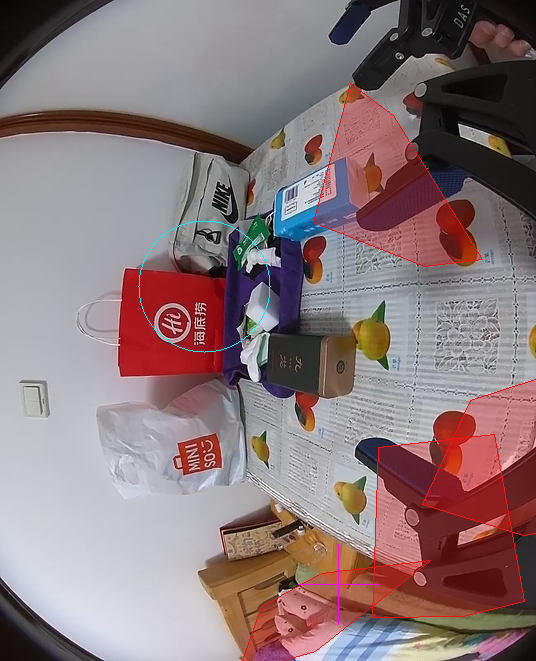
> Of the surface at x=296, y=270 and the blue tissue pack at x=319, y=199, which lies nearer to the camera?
The blue tissue pack at x=319, y=199 is closer to the camera.
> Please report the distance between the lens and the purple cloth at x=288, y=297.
Maybe 16.2 inches.
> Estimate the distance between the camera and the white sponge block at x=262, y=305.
I'd say 15.5 inches.
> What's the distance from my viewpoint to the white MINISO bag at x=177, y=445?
About 16.4 inches from the camera.
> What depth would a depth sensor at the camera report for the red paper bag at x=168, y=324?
Looks like 19.6 inches.
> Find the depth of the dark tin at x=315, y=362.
Roughly 12.4 inches from the viewpoint.
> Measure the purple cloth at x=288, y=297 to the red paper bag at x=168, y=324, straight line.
Roughly 10.6 inches in a straight line.
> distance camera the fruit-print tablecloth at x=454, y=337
Looks like 9.3 inches.
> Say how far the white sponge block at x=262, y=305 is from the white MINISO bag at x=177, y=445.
Somewhere around 12.1 inches.
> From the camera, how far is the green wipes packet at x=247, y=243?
It's about 18.9 inches away.
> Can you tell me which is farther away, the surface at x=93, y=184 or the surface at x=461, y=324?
The surface at x=93, y=184 is the more distant one.
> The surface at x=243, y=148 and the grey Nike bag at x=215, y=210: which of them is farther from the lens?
Farther: the surface at x=243, y=148
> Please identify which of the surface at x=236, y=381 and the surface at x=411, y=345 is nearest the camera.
The surface at x=411, y=345 sits closer.
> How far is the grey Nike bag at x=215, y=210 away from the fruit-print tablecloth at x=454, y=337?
Best guess: 21.9 inches.
